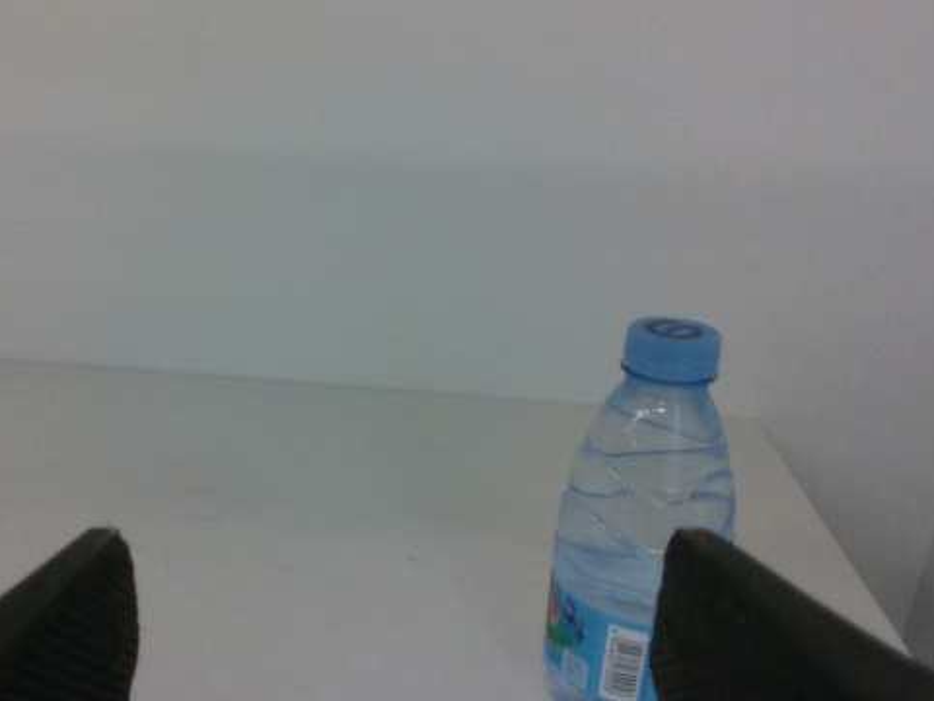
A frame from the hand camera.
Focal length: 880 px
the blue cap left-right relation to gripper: right
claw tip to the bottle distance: 22 cm
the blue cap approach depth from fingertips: 18 cm
